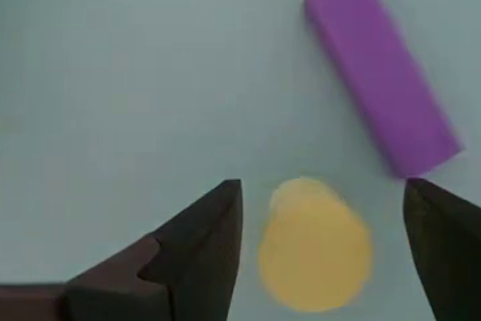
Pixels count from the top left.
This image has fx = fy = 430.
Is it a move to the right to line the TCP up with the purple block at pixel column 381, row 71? yes
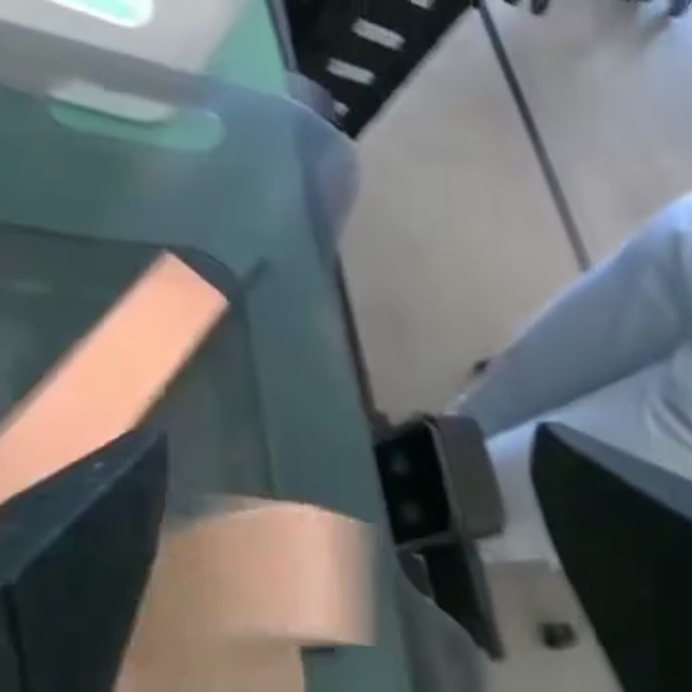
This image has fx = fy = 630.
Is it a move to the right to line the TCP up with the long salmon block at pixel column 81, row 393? no
